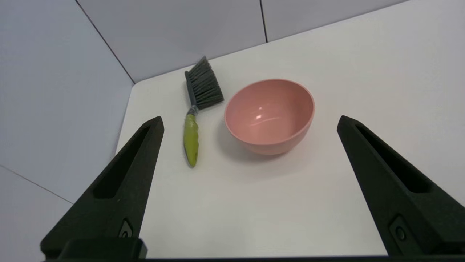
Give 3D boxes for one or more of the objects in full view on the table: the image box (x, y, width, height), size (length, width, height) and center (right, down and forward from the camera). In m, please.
- pink bowl: [225, 79, 90, 76], [0.146, 0.145, 0.072], [0.066, -0.015, 0.412] m

